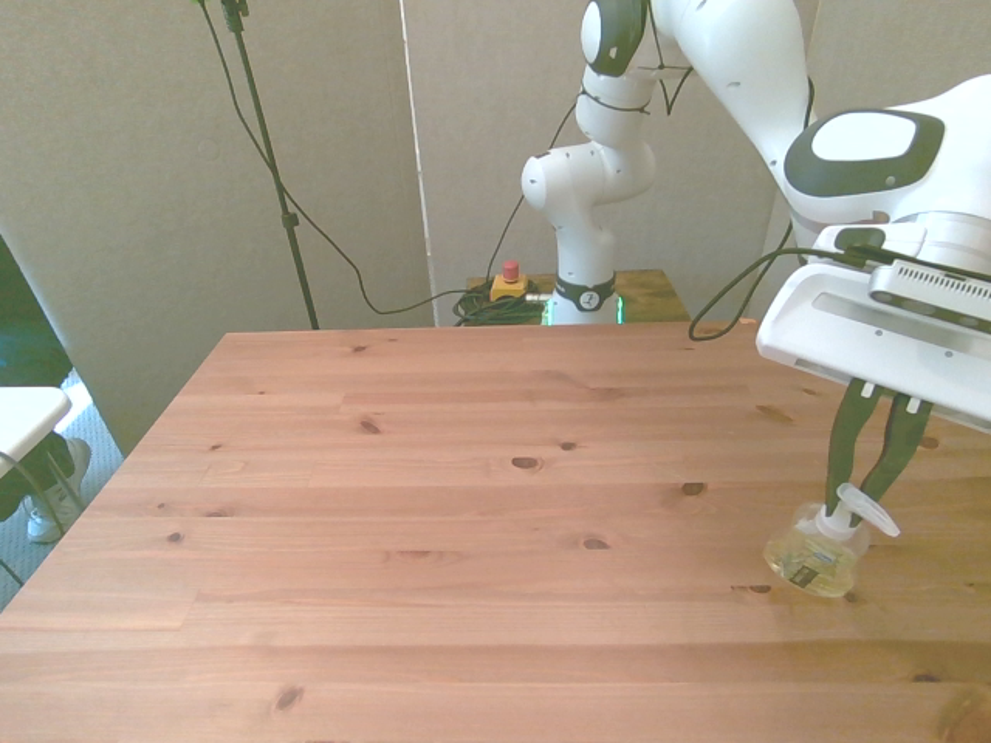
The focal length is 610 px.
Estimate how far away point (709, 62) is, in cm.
61.3
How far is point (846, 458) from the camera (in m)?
0.430
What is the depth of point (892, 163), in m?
0.444
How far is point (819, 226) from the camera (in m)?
0.512
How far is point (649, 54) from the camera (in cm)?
75.2
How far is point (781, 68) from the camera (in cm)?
60.3
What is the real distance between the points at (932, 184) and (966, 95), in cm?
7.9
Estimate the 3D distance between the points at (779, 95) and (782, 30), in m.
0.059
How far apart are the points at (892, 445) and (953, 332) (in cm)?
9.0
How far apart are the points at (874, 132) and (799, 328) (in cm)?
15.9
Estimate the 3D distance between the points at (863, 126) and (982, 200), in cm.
10.0
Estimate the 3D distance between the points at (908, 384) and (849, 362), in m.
0.039
